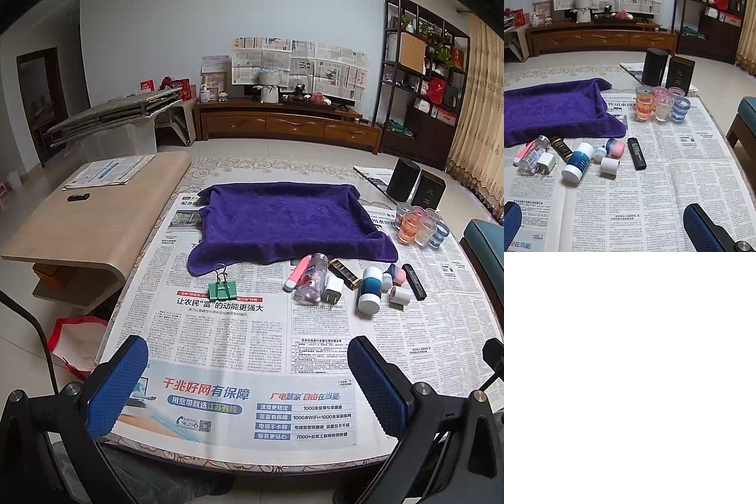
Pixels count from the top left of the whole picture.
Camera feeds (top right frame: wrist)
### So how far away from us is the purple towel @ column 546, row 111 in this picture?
19 in

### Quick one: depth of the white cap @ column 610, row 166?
13 in

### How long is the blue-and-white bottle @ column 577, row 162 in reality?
3 in

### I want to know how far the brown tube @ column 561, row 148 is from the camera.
15 in

